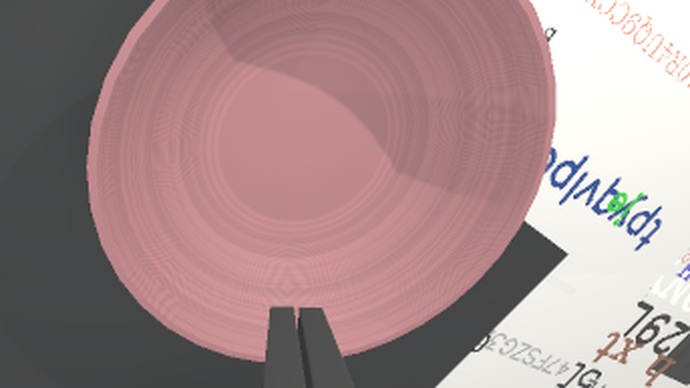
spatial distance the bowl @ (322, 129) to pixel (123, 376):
16 centimetres
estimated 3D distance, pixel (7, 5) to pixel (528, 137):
20 centimetres
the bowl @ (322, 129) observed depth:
22 centimetres
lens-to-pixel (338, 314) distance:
23 centimetres
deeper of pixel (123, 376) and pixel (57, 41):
Pixel (123, 376)
